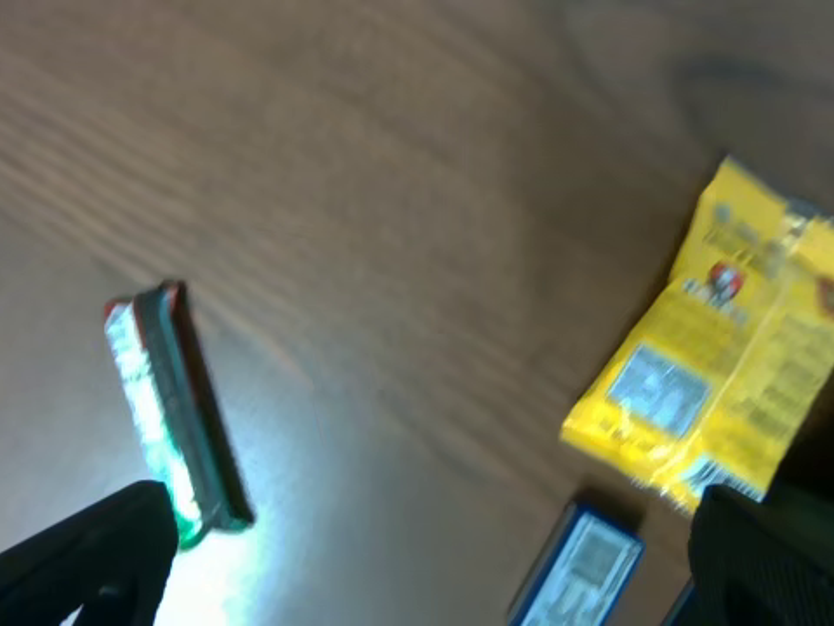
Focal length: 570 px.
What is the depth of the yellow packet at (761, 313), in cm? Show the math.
Real span ≈ 16.4 cm
Edge pixels: (656, 487), (819, 218)
Span in the image = √((819 - 656)² + (487 - 218)²) = 315 px
Distance from the camera = focal length × real span / span in the image = 570 × 16.4 / 315 = 29.7 cm
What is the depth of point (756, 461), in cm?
28.1
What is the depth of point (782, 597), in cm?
7.1
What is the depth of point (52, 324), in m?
0.304
